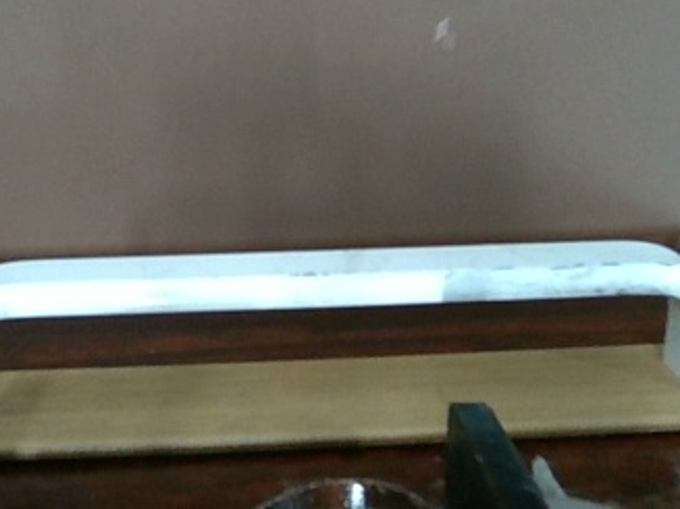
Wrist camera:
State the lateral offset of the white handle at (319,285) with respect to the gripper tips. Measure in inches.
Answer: right: 0.9 in
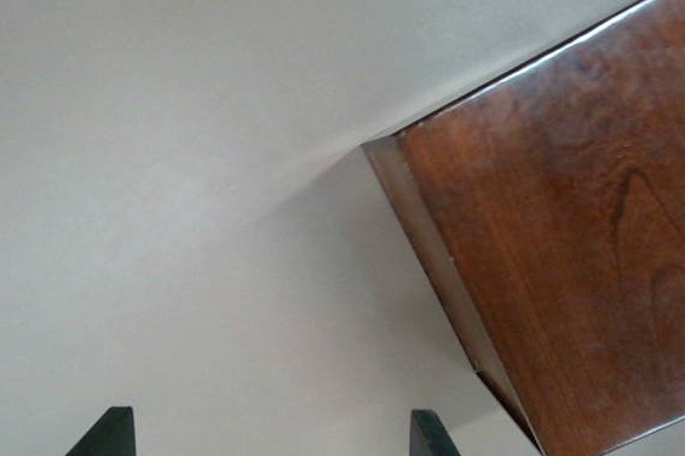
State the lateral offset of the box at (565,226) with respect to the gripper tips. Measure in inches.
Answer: right: 8.9 in
